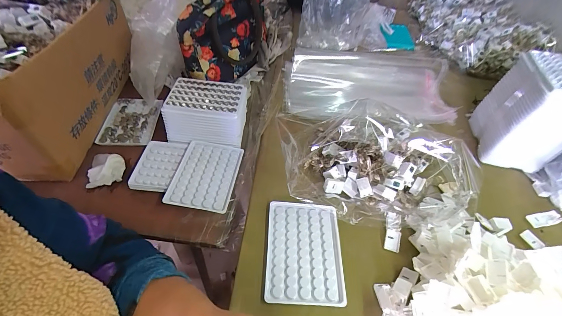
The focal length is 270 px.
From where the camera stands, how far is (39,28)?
1.361 feet

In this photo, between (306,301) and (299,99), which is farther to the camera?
(299,99)

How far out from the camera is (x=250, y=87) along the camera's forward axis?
592 mm

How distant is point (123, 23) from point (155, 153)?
0.318 meters

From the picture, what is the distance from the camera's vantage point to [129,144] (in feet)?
1.582

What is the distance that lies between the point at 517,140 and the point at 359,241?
33.1cm

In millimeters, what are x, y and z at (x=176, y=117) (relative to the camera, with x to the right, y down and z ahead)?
(-172, -67, 443)

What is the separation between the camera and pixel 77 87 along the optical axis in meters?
0.418

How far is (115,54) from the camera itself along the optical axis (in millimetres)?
531

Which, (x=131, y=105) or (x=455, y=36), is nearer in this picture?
(x=131, y=105)

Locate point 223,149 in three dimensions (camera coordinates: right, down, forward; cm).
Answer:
(-10.1, -1.4, 46.9)

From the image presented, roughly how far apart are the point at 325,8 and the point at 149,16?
0.423 metres

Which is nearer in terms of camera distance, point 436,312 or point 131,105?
point 436,312

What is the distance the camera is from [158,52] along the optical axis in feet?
1.660

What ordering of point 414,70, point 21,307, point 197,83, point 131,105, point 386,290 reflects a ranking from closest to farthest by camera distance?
point 21,307
point 386,290
point 197,83
point 131,105
point 414,70

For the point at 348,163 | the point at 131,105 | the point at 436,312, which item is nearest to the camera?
the point at 436,312

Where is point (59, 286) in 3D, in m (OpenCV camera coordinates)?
(-0.161, 0.094, 0.196)

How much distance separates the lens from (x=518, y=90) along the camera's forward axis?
0.448 metres

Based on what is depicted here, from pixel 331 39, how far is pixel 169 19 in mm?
398

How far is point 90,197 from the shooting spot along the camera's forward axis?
1.346 ft

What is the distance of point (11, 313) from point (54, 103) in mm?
300

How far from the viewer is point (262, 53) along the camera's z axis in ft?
2.090

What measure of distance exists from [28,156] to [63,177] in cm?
5.7
